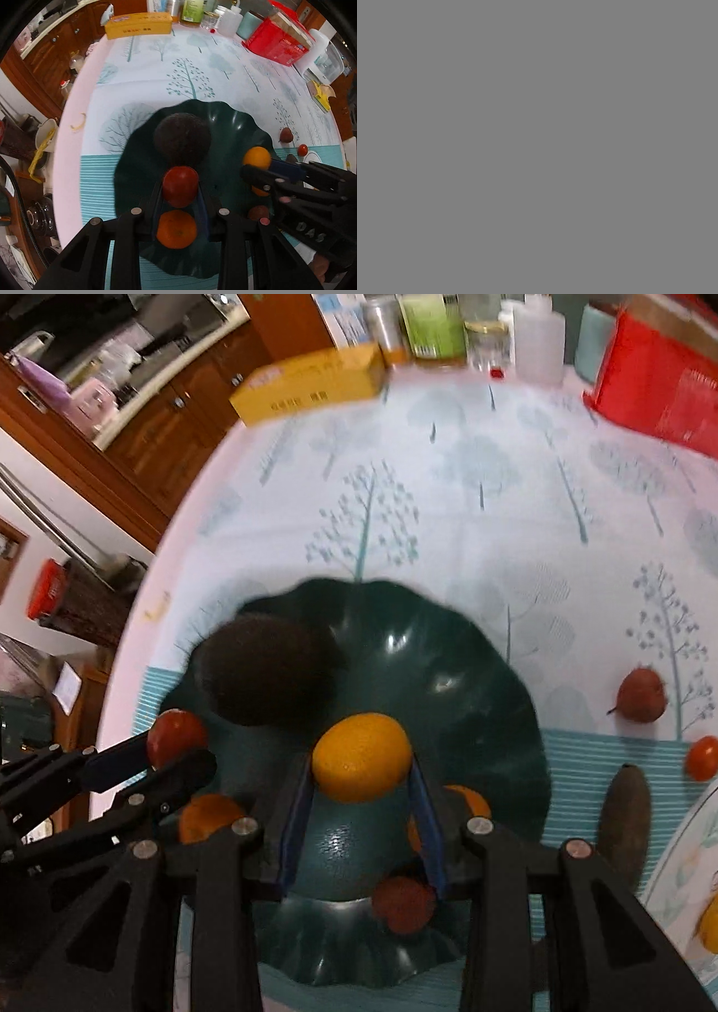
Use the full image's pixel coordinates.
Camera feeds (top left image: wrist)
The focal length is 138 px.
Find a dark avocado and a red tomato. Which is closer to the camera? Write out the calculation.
Dark avocado: at (182, 139), depth ~ 12.3 cm
Red tomato: at (180, 186), depth ~ 9.8 cm
Depths: 9.8 < 12.3
Closer to the camera: red tomato
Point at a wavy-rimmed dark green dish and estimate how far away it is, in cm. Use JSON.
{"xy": [234, 120], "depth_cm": 18.4}
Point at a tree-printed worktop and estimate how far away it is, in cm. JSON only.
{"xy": [190, 67], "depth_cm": 23.2}
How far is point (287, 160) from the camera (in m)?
0.193
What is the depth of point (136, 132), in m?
0.151
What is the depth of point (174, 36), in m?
0.266
